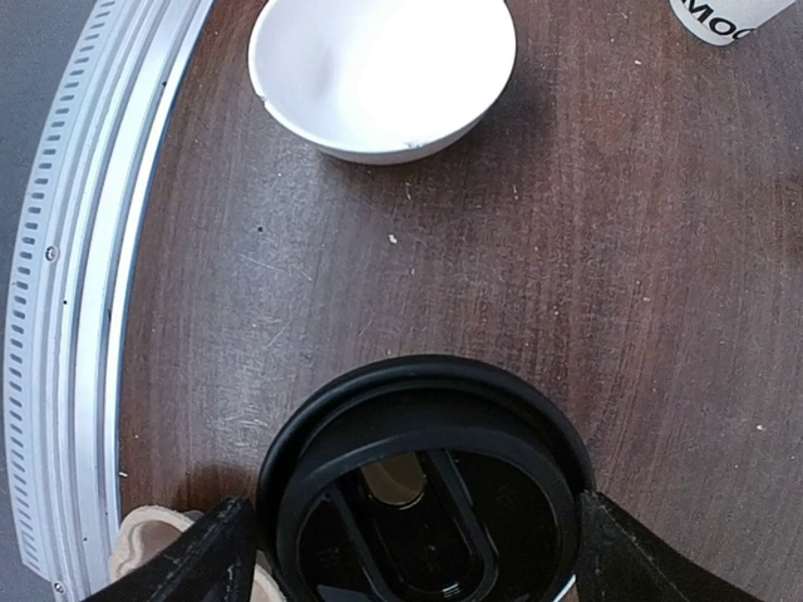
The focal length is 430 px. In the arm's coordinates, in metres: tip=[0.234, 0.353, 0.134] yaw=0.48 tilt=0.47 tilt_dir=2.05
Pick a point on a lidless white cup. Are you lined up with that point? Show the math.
Lidless white cup: at (380, 82)
Where the gripper would land: (414, 525)
Gap right in the picture ≈ -0.015 m
Gap up in the picture ≈ 0.179 m
Picture right, in the arm's axes = (cos(yaw), sin(yaw)) = (cos(0.48), sin(0.48)) = (0.887, 0.462)
Picture up, in the arm's axes = (-sin(yaw), cos(yaw)) = (-0.462, 0.887)
Move = gap right × picture right + gap up × picture up = -0.015 × (0.887, 0.462) + 0.179 × (-0.462, 0.887) = (-0.096, 0.152) m
Target = tip + move = (0.234, 0.353) + (-0.096, 0.152) = (0.138, 0.505) m
Distance to move = √((-0.096)² + 0.152²) = 0.180 m
Lined up (within 0.02 m)? 0.180 ≥ 0.02, so no
